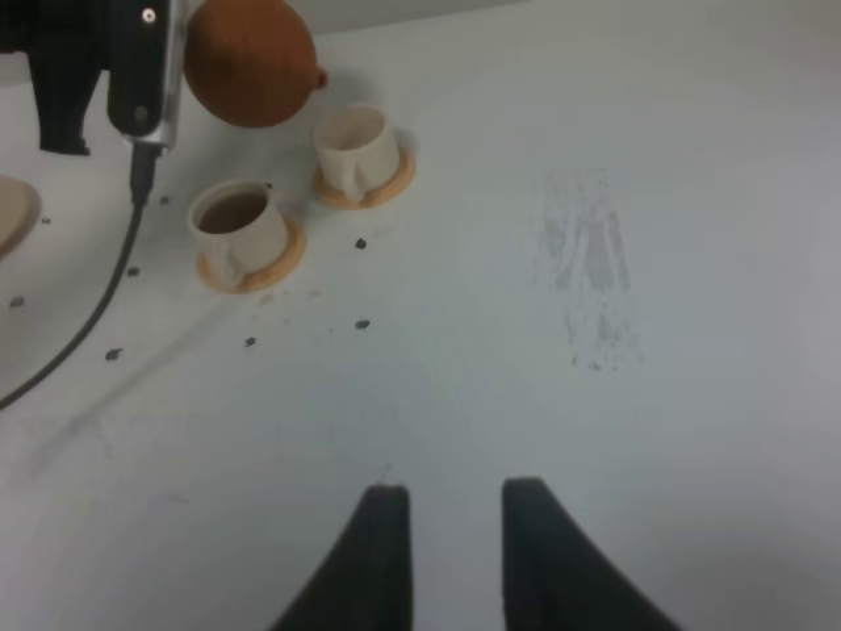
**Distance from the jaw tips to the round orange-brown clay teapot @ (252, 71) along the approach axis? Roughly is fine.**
about 31 cm

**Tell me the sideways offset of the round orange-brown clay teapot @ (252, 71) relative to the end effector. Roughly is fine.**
left: 8 cm

